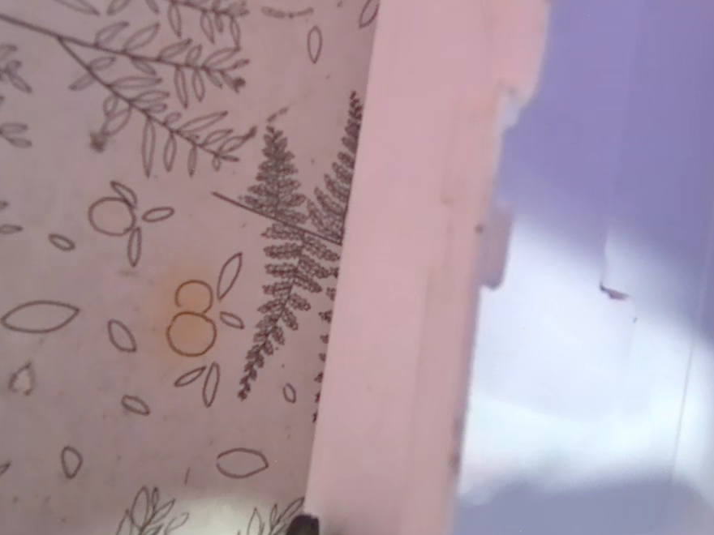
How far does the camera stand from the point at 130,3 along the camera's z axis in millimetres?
91

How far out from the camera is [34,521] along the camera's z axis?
96 mm

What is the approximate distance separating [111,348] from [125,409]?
0.036 feet

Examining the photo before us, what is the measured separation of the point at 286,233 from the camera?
0.358 feet

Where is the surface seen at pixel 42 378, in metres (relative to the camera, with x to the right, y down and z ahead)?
(-0.052, 0.017, 0.093)

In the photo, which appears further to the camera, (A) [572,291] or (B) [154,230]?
(A) [572,291]

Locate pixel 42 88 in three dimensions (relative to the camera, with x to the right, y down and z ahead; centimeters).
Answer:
(-5.1, -2.7, 8.8)

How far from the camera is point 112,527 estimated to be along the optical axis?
0.101 m

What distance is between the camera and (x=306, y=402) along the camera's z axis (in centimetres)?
11.6

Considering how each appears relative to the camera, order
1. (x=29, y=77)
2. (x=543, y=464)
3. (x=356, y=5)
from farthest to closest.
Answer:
(x=543, y=464) → (x=356, y=5) → (x=29, y=77)

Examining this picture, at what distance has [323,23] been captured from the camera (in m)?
0.107

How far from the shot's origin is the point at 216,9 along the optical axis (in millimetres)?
98

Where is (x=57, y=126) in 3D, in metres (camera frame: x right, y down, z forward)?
(-0.049, -0.022, 0.089)

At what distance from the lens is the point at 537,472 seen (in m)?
0.130

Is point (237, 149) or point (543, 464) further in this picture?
point (543, 464)

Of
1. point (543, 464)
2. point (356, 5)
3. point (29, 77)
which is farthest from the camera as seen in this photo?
point (543, 464)

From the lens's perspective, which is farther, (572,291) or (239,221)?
(572,291)

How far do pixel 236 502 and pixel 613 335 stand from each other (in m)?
0.094

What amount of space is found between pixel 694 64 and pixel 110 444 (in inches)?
5.85

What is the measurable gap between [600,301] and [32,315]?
11.9cm

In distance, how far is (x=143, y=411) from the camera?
0.101 m

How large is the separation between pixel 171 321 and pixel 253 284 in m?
0.016

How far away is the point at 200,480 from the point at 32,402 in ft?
0.108
